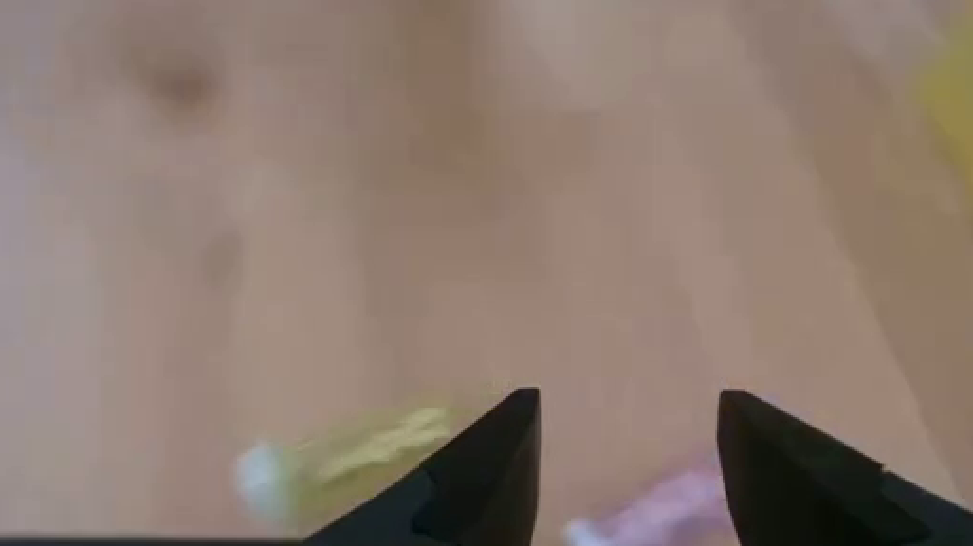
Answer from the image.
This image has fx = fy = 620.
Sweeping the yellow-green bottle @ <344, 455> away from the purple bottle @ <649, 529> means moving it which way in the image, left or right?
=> Left.
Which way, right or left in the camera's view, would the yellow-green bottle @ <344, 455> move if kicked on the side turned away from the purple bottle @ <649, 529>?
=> Right.
